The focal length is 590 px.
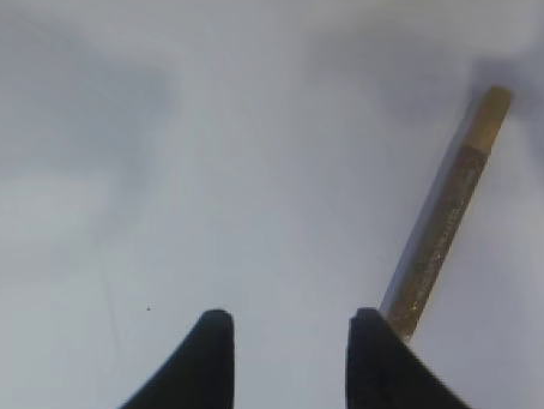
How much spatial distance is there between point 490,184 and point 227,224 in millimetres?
134

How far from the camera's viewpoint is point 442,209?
284 millimetres

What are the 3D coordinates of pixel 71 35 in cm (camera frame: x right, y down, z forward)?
(-8.7, -7.4, 25.8)

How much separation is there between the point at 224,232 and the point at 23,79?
0.110 m

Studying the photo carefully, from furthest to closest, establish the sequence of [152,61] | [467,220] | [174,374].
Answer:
[467,220]
[152,61]
[174,374]

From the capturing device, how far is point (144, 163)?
0.879 ft

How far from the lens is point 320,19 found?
27.4cm

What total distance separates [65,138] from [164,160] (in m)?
0.044

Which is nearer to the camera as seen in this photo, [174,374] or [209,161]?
[174,374]

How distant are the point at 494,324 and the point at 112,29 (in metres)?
0.234

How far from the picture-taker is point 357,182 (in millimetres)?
285

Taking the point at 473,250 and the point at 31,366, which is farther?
the point at 473,250

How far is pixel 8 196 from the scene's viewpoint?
0.855 feet

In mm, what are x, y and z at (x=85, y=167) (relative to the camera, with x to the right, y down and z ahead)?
(-83, -17, 264)

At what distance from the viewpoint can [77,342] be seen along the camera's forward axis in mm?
271

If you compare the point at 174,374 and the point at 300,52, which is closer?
the point at 174,374

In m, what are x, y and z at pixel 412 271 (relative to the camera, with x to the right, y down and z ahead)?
(0.068, 0.033, 0.286)

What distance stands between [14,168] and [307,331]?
153mm

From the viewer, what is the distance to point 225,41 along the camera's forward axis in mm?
269

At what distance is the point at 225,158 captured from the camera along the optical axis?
27.3 centimetres

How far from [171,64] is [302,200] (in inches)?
3.43

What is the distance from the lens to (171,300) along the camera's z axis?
276 millimetres

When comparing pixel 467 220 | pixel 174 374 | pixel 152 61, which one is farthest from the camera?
pixel 467 220
